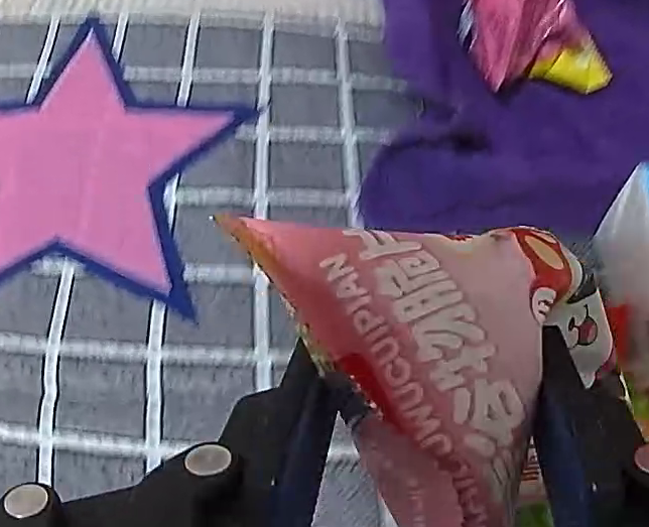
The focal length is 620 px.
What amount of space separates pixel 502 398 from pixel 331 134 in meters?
0.225

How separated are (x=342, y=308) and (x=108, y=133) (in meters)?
0.235

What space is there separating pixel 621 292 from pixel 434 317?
0.190m

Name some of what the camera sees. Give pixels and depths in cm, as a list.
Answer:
- pink triangular snack bag [441,373]: 9.5 cm

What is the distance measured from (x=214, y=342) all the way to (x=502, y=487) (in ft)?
0.540

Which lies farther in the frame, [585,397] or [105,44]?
[105,44]

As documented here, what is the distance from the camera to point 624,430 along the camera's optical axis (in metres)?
0.080

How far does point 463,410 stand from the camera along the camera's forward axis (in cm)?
9.4

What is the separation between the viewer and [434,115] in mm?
257

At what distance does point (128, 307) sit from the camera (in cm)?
24.6

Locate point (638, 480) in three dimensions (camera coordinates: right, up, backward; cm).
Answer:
(3.9, -2.9, -6.9)

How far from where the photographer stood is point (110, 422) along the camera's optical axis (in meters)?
0.220

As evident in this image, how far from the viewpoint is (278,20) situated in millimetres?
341

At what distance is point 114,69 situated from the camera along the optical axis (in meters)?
0.310

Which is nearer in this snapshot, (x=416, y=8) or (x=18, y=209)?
(x=18, y=209)

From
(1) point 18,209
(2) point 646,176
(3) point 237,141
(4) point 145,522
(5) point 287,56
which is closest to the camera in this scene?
(4) point 145,522

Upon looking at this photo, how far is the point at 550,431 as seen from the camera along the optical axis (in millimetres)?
92

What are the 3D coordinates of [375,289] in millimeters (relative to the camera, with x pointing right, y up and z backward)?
(8, -4, -98)
